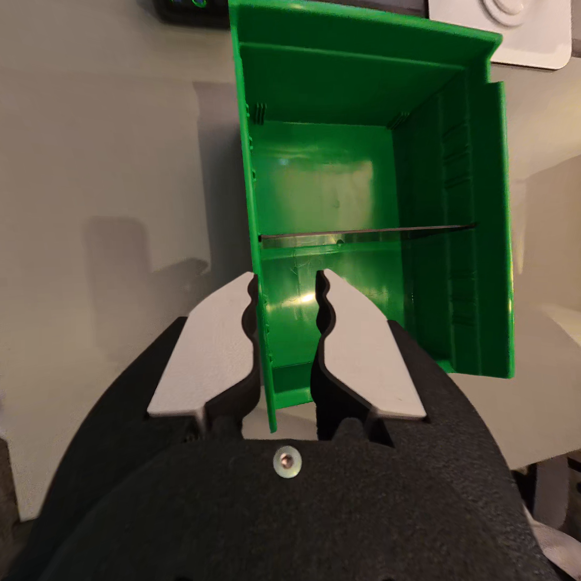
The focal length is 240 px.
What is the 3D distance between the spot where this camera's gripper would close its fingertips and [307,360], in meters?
0.156

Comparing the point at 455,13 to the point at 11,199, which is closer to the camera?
the point at 11,199

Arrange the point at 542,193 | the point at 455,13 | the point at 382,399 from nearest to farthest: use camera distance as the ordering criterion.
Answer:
the point at 382,399
the point at 455,13
the point at 542,193

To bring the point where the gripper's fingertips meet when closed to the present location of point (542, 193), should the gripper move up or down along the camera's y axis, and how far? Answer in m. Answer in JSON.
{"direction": "up", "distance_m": 0.127}

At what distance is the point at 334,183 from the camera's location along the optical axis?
0.889ft

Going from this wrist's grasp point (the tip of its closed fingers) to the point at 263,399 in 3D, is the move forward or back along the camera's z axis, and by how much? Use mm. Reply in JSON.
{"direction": "forward", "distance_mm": 122}

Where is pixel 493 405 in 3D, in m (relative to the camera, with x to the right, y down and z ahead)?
(0.280, 0.159, 0.337)

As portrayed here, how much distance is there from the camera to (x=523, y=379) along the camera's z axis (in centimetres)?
34.7

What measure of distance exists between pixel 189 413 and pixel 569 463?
3.998 ft

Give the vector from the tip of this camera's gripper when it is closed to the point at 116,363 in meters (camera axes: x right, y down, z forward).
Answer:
(-0.165, 0.078, 0.088)

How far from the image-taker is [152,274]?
236 mm

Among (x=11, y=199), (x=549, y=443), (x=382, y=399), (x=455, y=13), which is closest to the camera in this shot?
(x=382, y=399)

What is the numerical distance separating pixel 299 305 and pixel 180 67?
10.24 inches

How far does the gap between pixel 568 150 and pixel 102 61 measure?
22.85 inches

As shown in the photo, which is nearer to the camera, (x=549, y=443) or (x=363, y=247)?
(x=363, y=247)

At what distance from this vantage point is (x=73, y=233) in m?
0.220

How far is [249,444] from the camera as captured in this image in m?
0.052

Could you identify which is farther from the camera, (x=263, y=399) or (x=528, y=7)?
(x=528, y=7)

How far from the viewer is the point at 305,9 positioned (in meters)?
0.157

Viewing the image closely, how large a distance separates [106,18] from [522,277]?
551mm

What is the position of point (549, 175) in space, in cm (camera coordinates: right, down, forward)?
(36.3, -16.1, 34.1)

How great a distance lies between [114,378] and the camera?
23.2 centimetres

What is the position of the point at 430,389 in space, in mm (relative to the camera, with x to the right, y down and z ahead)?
(39, 28, 68)

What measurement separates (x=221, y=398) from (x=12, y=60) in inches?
13.40

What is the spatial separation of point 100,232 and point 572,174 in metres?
0.605

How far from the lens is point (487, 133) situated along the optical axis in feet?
0.676

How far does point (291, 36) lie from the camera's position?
0.562ft
